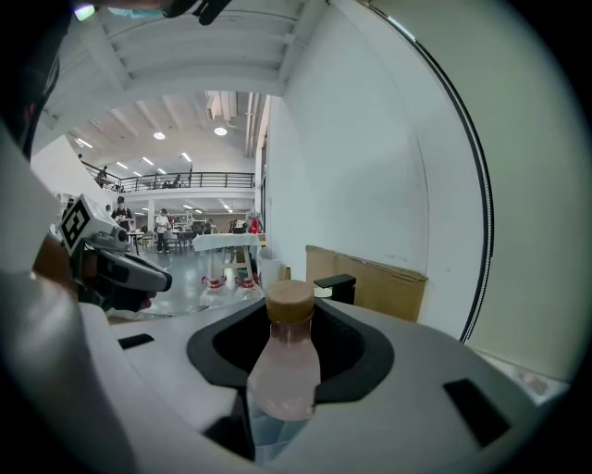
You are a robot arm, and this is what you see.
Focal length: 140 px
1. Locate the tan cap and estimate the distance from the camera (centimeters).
(289, 301), 8.1 cm
